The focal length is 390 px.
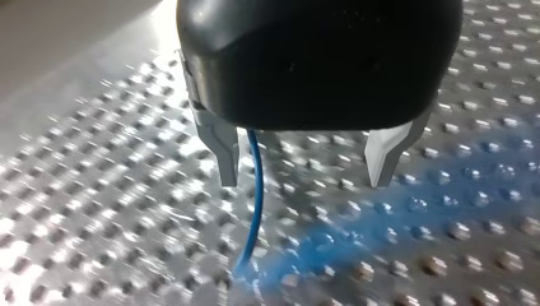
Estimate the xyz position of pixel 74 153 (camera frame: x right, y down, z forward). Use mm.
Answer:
(-116, -7, 226)

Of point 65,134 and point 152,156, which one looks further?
point 65,134

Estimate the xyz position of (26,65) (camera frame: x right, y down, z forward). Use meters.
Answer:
(-0.187, -0.075, 0.292)

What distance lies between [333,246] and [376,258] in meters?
0.018

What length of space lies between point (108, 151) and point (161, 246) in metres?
0.077

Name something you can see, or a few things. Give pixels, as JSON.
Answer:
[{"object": "blue cable", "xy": [259, 191]}]

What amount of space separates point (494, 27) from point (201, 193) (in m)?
0.204

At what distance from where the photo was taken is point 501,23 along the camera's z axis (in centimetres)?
24.2

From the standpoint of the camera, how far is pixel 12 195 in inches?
8.38

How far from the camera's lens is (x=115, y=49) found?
0.288 meters

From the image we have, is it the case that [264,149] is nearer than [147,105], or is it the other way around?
[264,149]

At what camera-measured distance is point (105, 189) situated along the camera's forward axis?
0.676 ft

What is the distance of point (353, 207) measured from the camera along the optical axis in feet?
0.580

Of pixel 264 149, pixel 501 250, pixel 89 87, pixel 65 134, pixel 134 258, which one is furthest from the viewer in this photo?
pixel 89 87

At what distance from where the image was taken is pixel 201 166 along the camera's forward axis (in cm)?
20.6

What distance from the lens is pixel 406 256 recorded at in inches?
6.26

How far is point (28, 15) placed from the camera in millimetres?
342

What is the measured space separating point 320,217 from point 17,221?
0.157m
